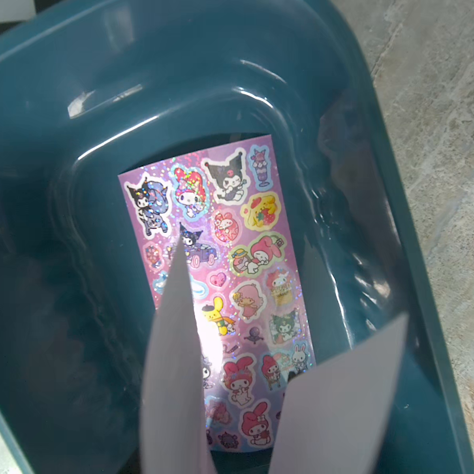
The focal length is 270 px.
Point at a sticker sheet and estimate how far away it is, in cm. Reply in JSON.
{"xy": [205, 198], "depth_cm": 14.1}
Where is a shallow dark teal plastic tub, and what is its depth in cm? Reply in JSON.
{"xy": [113, 86], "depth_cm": 11.1}
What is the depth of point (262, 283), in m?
0.150
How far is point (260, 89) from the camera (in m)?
0.133
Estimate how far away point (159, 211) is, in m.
0.142
